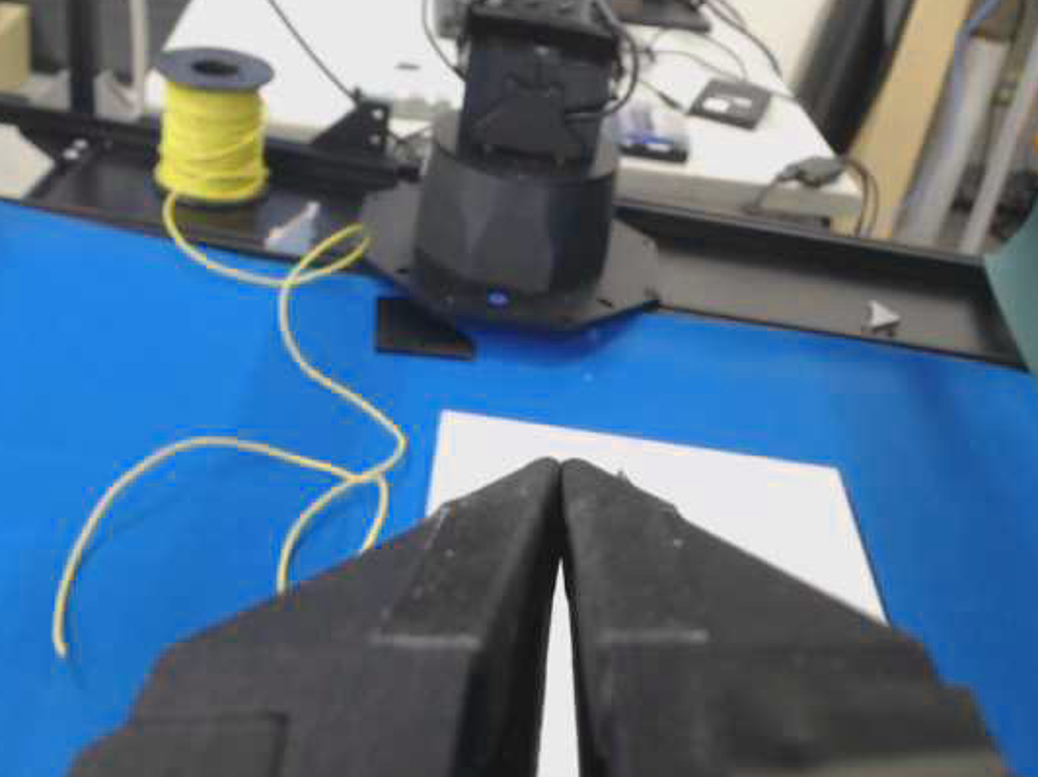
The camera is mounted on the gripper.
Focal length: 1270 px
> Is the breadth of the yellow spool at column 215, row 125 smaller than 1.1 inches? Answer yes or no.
no
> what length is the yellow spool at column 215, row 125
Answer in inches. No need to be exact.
4 inches
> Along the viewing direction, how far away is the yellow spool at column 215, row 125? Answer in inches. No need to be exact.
32 inches
